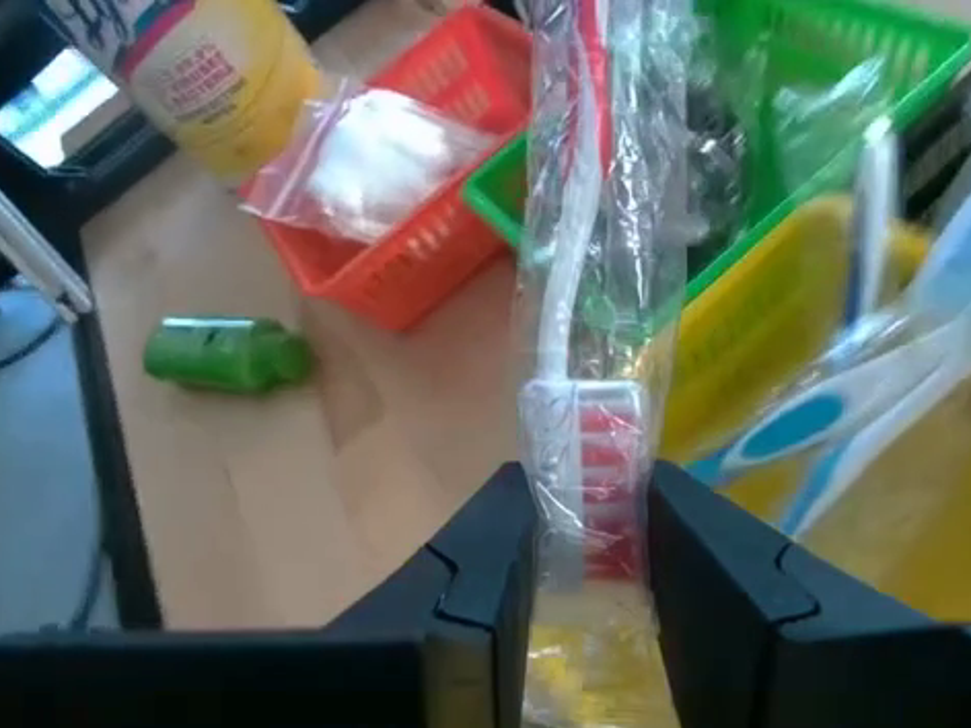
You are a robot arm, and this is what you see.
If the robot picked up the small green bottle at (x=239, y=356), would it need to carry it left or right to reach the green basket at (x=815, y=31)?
right
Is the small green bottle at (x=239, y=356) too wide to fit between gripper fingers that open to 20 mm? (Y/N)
Y
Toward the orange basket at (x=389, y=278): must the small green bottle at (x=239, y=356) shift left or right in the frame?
right
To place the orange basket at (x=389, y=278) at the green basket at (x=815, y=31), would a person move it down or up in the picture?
up
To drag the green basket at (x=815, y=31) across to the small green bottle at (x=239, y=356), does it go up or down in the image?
down
